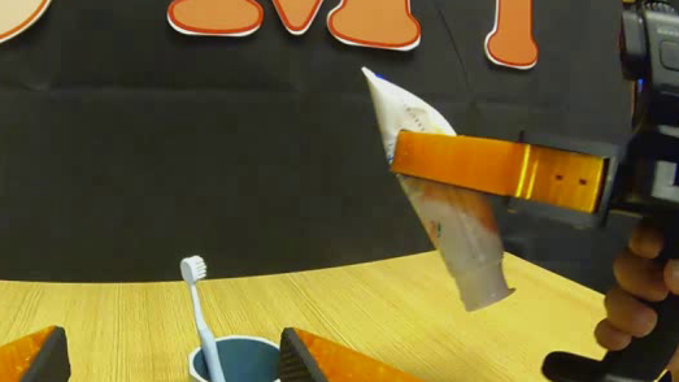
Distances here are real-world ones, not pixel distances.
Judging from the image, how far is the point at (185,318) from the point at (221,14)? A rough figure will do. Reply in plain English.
Measured in 3D, the distance from the point at (185,318) to the point at (221,14) is 47 cm.

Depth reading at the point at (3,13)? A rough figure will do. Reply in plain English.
In this image, the depth of the point at (3,13) is roughly 35 cm.

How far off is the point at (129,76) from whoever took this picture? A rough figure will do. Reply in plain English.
The point at (129,76) lies at roughly 47 cm from the camera.

